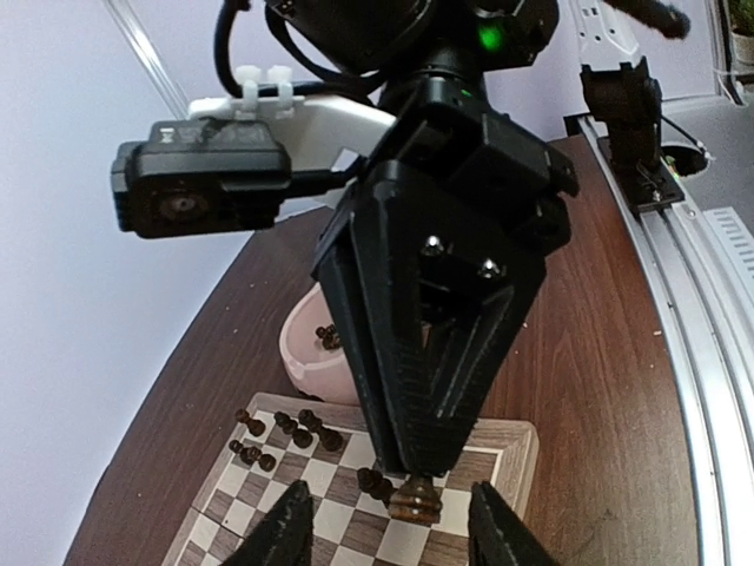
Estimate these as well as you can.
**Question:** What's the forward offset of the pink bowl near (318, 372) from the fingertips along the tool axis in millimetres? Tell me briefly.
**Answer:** 226 millimeters ahead.

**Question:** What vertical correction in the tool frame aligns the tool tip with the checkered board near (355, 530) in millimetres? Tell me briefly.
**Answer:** 164 millimeters down in the wrist view.

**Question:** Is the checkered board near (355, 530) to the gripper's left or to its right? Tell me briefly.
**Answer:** Confirmed: left.

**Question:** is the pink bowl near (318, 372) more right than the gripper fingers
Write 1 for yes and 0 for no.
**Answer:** 0

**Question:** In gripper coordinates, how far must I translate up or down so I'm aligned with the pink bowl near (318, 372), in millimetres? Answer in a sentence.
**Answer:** It's 121 millimeters down.

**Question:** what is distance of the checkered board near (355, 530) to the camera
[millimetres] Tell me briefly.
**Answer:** 245 millimeters from the camera.

